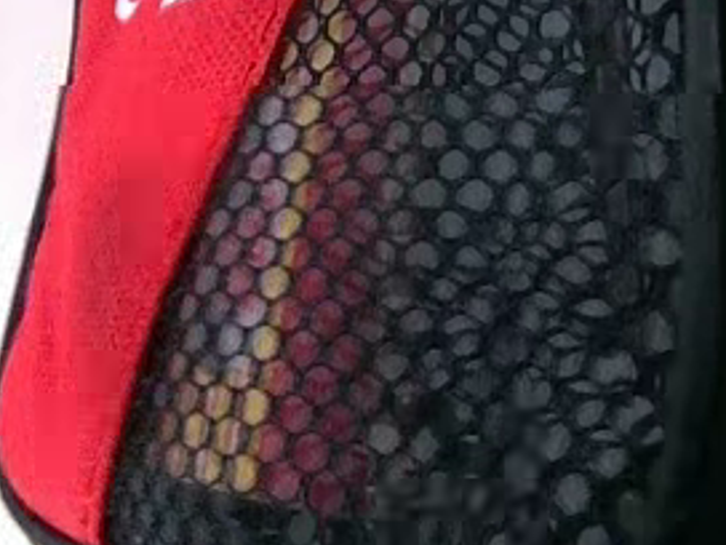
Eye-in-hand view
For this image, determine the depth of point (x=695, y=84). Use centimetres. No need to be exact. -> 8
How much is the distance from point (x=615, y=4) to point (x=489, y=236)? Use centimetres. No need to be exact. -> 2
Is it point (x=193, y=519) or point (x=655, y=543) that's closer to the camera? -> point (x=655, y=543)
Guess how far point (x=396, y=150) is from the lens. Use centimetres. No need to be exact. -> 11
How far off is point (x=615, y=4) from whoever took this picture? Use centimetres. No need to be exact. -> 9
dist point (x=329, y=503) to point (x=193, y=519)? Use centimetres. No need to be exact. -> 2
